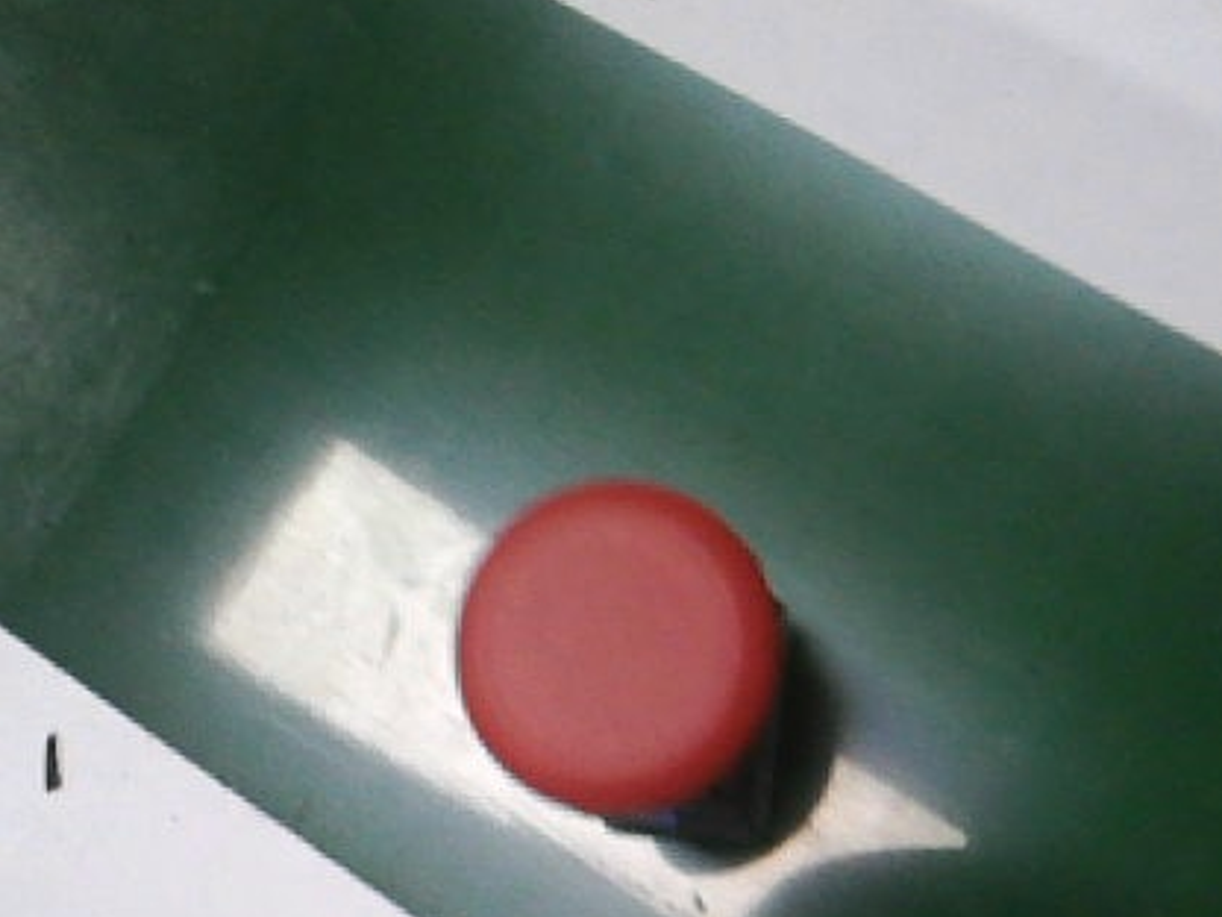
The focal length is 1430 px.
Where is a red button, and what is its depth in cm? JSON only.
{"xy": [621, 621], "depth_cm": 16.1}
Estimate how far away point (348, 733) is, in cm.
23.4
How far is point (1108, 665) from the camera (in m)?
0.216
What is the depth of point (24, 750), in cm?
31.8
